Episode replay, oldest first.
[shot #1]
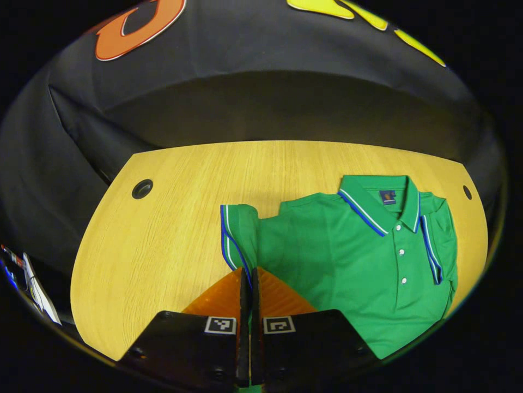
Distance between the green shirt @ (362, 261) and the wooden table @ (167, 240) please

26.4 centimeters.

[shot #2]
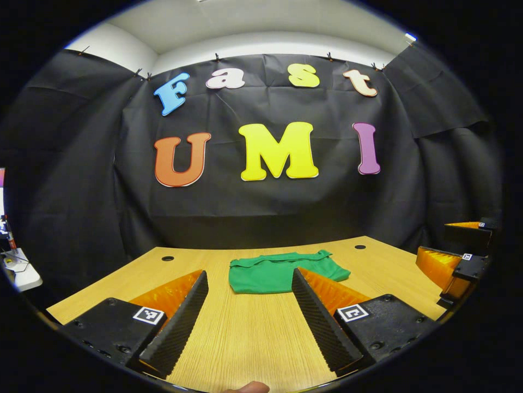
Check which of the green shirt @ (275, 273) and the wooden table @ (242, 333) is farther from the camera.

The green shirt.

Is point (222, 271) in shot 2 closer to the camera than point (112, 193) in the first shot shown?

No.

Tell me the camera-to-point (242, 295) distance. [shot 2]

36.9 centimeters.

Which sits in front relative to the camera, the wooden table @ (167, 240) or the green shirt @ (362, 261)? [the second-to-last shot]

The green shirt.

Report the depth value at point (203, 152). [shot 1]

34.0 centimeters.

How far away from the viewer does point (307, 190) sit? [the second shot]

75.8 centimeters.

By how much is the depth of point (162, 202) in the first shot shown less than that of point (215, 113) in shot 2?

50.9 centimeters.

